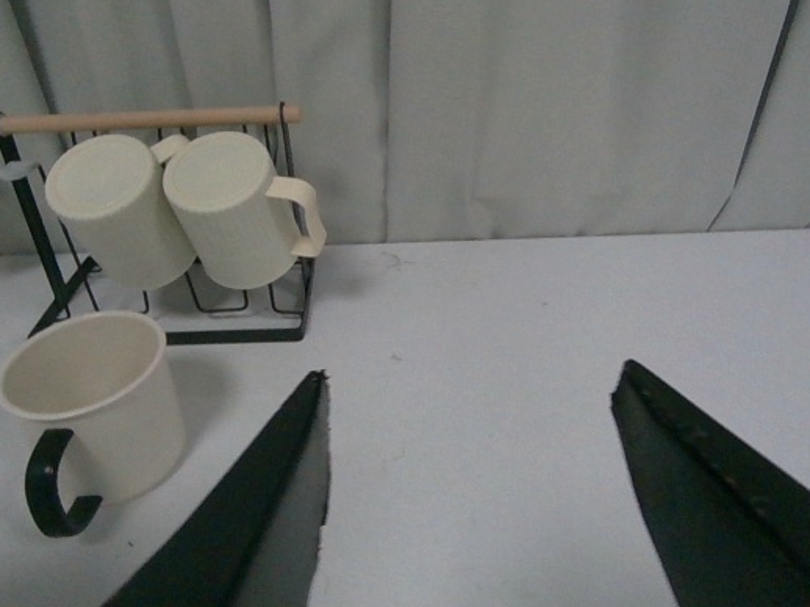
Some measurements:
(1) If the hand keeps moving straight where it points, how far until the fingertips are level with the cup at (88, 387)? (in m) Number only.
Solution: 0.232
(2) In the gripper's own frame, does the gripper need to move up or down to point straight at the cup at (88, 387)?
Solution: down
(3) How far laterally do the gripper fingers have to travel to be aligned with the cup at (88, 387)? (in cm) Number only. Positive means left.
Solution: +21.2
